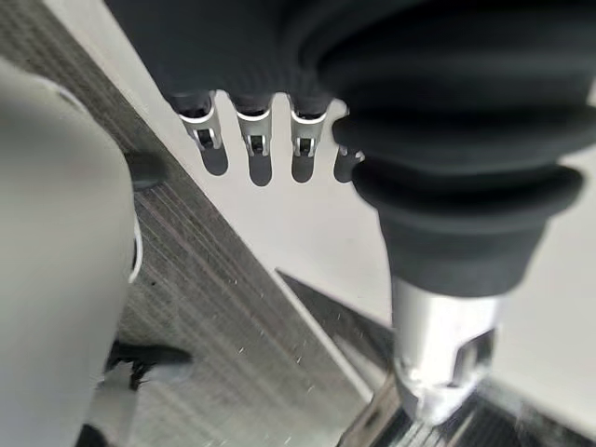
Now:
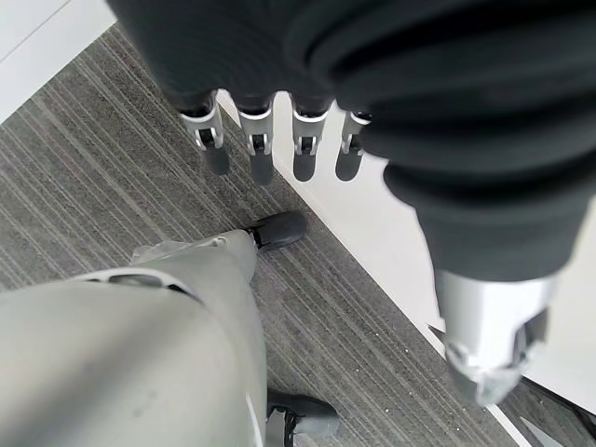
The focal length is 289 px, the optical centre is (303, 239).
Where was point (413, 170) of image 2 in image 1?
on the gripper
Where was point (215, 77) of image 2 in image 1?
on the gripper
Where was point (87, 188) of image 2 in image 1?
out of view
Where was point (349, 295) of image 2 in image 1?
[210, 246]
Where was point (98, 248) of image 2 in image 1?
out of view
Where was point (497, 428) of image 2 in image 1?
[330, 356]
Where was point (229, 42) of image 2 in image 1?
on the gripper
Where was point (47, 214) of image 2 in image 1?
out of view
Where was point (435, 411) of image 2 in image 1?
[283, 346]
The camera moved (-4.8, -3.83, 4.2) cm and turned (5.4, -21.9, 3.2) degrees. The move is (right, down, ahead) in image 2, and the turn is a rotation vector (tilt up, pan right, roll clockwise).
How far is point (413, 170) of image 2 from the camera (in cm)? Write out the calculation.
Same point in image 1: it moves with the camera, so can't triangulate
Estimated depth ≈ 5.8 cm
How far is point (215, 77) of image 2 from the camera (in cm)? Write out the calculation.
Same point in image 1: it moves with the camera, so can't triangulate
Estimated depth ≈ 6.5 cm
